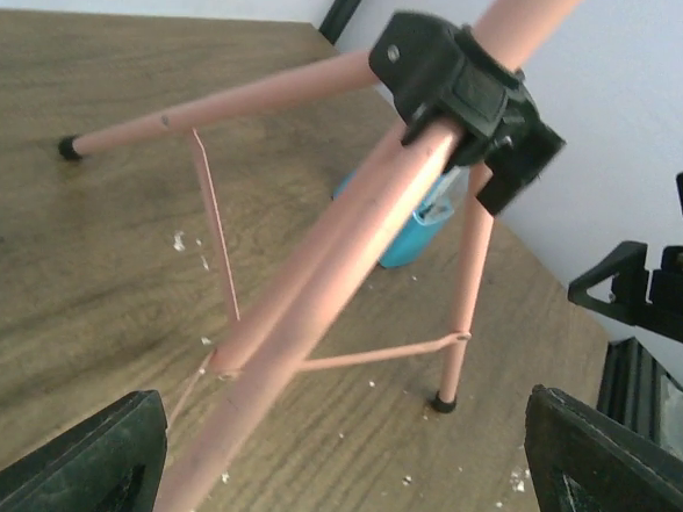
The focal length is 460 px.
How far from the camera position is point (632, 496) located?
61mm

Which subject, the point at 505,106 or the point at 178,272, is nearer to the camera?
the point at 505,106

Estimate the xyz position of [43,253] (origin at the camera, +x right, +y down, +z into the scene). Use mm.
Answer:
(-200, -2, 302)

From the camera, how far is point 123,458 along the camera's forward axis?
0.08 metres

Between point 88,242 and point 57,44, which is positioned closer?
point 88,242

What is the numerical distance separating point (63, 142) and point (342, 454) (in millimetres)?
323

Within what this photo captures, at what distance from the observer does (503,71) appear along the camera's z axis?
5.07 inches

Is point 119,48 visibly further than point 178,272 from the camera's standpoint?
Yes

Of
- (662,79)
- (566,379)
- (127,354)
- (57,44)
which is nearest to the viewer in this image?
(127,354)

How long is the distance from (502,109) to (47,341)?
28.2 centimetres

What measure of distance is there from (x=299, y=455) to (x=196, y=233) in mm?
193

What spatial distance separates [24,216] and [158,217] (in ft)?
0.30

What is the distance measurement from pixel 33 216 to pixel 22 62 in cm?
17.1

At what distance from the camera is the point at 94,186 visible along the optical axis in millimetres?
355

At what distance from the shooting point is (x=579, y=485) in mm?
77

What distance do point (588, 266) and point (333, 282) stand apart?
71.7 centimetres

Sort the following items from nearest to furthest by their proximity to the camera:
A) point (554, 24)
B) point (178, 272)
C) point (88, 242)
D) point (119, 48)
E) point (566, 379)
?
point (554, 24) < point (88, 242) < point (178, 272) < point (119, 48) < point (566, 379)

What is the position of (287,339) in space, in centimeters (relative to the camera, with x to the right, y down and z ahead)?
(-1.6, 2.4, 13.3)

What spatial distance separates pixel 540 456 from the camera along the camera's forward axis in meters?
0.09

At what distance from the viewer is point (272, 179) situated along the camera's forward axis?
47.6cm

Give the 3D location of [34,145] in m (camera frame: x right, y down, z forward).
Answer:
(-0.237, -0.085, 0.347)

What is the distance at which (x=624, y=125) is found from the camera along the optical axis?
635mm

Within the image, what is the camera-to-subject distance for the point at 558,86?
2.177ft
